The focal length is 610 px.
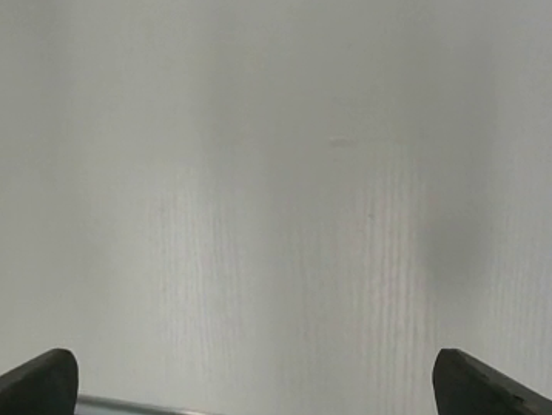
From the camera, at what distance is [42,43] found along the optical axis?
16.65 inches

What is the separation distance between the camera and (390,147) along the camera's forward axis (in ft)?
1.09

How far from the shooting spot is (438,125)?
12.73 inches

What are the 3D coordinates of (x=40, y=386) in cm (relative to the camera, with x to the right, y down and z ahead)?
(-4.8, 3.7, 12.0)

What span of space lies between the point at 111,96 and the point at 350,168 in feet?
0.55

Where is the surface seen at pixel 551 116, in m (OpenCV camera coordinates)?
(0.135, -0.044, 0.302)

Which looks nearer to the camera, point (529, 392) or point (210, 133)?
point (529, 392)

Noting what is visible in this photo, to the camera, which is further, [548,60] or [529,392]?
[548,60]

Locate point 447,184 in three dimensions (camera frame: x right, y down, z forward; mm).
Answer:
(90, -12, 322)

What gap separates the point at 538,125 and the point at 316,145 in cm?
11.6

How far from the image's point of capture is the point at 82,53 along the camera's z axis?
41.0 centimetres

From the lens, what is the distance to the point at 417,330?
0.33m

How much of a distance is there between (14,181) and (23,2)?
12.3 centimetres

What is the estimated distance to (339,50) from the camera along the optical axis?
13.49 inches

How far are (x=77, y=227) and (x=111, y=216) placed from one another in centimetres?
3.1

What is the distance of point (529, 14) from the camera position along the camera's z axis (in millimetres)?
305

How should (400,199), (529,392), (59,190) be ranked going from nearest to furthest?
1. (529,392)
2. (400,199)
3. (59,190)

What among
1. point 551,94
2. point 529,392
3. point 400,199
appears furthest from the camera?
point 400,199

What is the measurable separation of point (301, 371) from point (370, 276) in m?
0.07

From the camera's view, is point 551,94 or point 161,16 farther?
point 161,16

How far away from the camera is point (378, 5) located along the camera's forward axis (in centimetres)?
33.4

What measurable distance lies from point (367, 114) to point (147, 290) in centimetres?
18.3

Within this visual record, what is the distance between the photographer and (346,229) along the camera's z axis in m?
0.34
